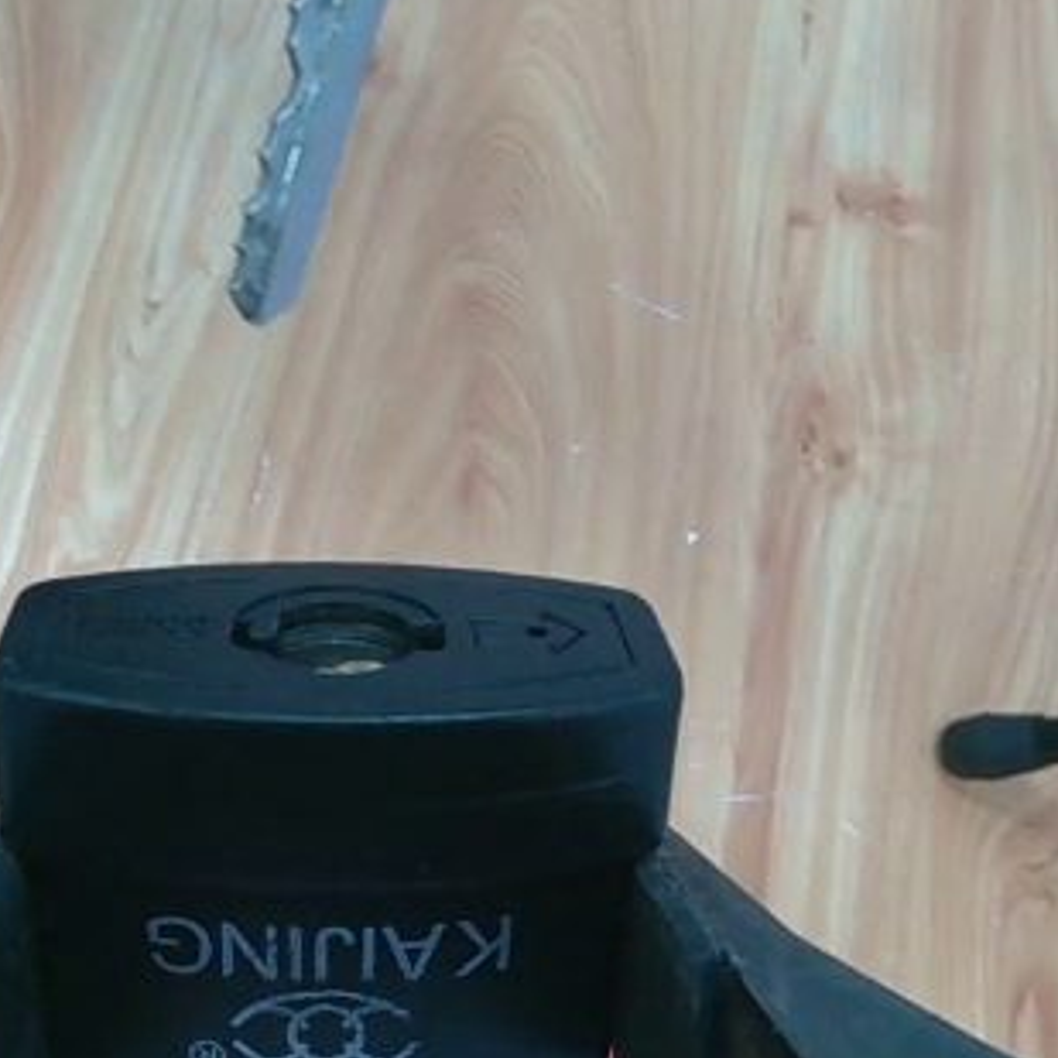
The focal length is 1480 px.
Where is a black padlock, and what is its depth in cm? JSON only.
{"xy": [326, 758], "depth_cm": 11.3}
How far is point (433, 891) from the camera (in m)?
0.12
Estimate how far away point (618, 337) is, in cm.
41.5
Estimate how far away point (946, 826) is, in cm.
40.6
